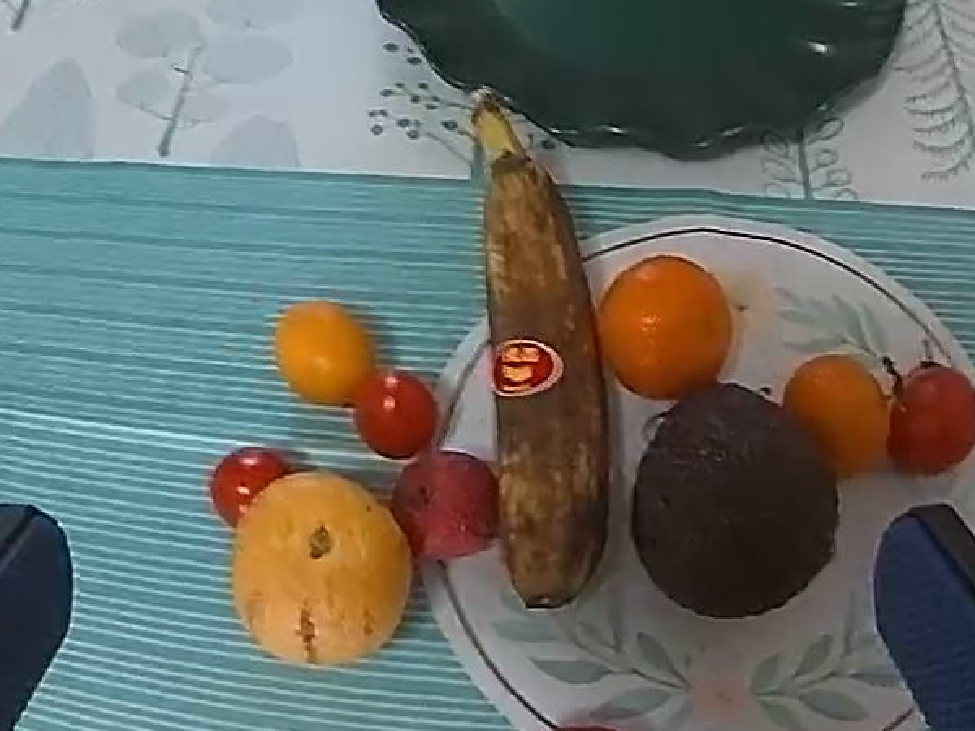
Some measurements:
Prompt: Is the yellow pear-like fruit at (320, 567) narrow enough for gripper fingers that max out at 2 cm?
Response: no

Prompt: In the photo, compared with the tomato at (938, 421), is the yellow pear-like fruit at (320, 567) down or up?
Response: down

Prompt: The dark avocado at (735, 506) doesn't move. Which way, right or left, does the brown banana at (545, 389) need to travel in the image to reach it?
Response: right

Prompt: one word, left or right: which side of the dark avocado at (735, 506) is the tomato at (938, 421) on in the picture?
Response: right

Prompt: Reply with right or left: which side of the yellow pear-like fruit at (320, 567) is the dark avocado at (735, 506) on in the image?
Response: right

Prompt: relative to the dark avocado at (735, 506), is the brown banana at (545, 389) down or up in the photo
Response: up

